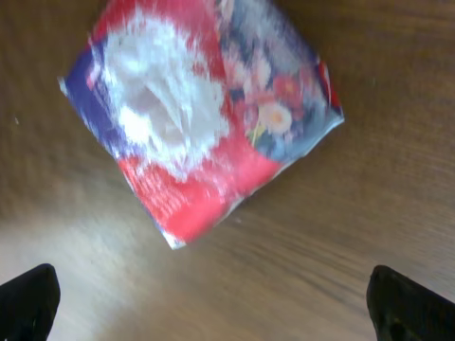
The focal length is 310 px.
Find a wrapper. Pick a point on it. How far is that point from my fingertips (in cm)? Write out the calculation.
Where the fingertips would meet: at (208, 282), depth ≈ 9.5 cm
Wrapper: at (196, 86), depth ≈ 14.2 cm
Ahead = object depth − fingertip depth = 14.2 − 9.5 = 4.7 cm
Right of the fingertips ≈ -0.6 cm
Down from the fingertips ≈ -7.3 cm
Straight-line distance = √(ahead² + right² + down²) = √(4.7² + (-0.6)² + (-7.3)²) = 8.7 cm
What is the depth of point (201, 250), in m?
0.240
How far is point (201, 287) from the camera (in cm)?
24.7
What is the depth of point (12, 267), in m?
0.374
